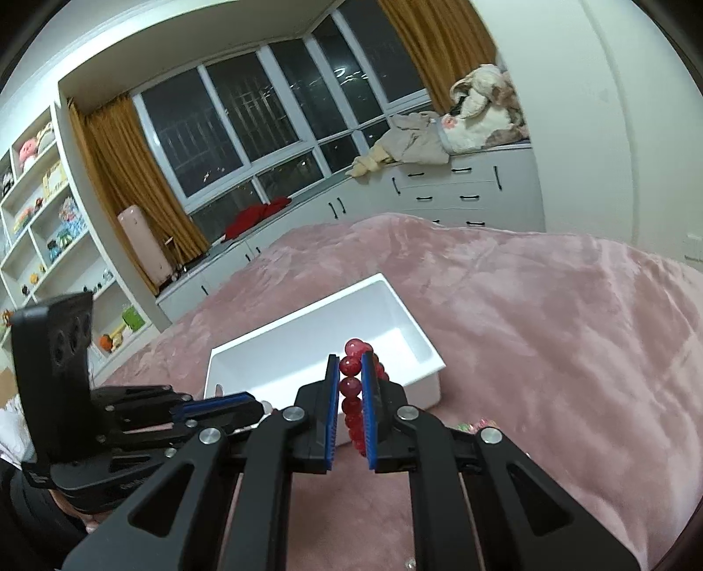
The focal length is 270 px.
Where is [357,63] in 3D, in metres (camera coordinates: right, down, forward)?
(0.052, -2.181, 1.899)

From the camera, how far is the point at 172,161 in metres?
1.656

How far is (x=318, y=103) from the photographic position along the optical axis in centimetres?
226.3

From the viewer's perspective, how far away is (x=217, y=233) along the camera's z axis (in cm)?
205.8

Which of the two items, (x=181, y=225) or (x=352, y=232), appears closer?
(x=352, y=232)

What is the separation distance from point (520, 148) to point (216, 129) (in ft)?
7.434

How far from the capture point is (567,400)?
19.3 centimetres

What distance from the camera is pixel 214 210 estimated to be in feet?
6.564

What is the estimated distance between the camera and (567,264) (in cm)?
32.8

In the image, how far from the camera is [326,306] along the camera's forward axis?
1.234ft

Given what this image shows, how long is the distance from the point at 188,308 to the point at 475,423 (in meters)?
1.701

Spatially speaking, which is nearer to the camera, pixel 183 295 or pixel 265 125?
pixel 183 295

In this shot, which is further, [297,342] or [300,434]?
[297,342]

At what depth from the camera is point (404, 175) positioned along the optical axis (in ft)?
5.519

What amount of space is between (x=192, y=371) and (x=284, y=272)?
42.4 cm

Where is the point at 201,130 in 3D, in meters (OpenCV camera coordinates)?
(-1.281, -1.378, 1.735)

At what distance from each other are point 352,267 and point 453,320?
0.295m
